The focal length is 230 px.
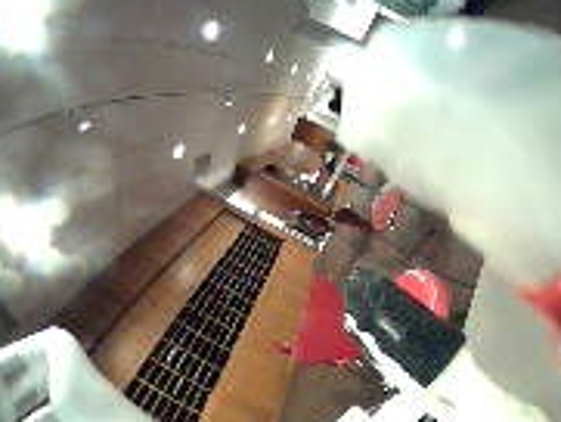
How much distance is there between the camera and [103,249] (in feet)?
8.605

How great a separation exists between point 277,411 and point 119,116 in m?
3.632

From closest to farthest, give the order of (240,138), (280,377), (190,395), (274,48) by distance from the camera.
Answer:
(190,395)
(280,377)
(274,48)
(240,138)

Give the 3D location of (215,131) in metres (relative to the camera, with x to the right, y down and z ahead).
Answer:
(-1.137, -1.423, 4.098)

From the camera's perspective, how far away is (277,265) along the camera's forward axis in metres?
4.155

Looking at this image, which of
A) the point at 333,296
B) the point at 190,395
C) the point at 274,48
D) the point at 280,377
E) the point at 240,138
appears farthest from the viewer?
the point at 240,138

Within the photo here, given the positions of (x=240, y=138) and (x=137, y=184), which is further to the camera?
(x=240, y=138)

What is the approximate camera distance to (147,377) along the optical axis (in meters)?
1.928

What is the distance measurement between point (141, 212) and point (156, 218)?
45.9 cm

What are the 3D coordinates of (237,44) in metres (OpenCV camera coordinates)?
(-0.647, -2.552, 3.241)

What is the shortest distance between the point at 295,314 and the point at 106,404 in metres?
3.515

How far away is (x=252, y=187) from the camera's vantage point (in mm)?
5855

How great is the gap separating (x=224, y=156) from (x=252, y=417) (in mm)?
4533

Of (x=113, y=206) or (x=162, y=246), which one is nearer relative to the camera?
(x=113, y=206)

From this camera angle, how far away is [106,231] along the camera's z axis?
8.490 feet

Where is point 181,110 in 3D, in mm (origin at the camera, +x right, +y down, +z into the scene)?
(-1327, -1404, 3018)

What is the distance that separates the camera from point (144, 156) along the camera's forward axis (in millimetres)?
2780

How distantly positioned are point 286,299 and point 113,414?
3612 millimetres

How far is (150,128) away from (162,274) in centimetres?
194.9

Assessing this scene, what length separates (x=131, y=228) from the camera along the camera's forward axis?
3.074m

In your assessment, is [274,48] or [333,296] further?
[274,48]

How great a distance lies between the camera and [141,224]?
10.659ft

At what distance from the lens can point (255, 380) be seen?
2315mm
